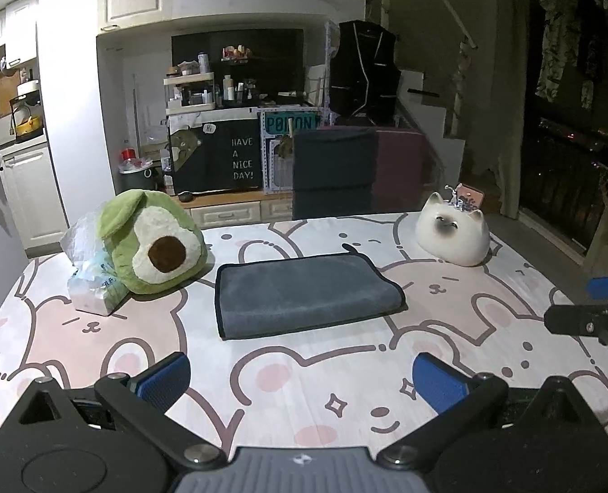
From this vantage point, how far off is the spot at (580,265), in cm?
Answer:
About 201.4 centimeters
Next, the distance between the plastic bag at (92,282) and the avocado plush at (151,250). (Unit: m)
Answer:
About 0.114 meters
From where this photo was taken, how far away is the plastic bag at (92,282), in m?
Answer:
About 0.469 meters
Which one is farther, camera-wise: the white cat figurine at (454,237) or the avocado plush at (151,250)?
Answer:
The white cat figurine
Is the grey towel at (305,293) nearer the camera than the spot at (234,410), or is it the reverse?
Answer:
The spot at (234,410)
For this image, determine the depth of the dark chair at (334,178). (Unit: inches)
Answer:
About 55.3 inches
